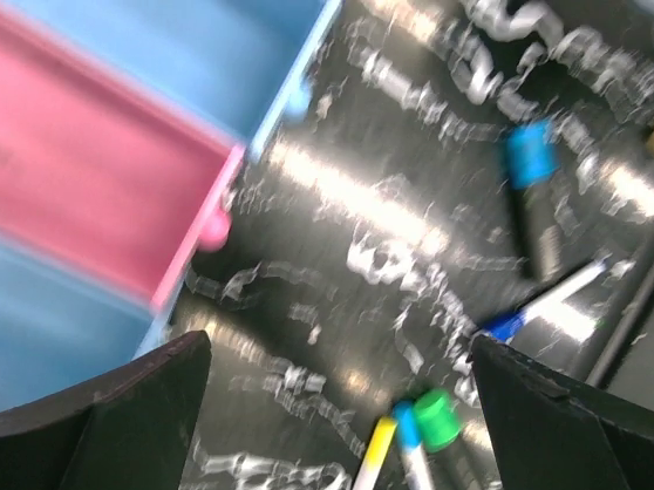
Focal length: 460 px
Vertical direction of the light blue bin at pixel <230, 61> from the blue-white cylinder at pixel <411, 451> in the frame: up
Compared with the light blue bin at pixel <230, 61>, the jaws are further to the right in the image.
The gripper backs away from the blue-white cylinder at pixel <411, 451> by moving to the left.
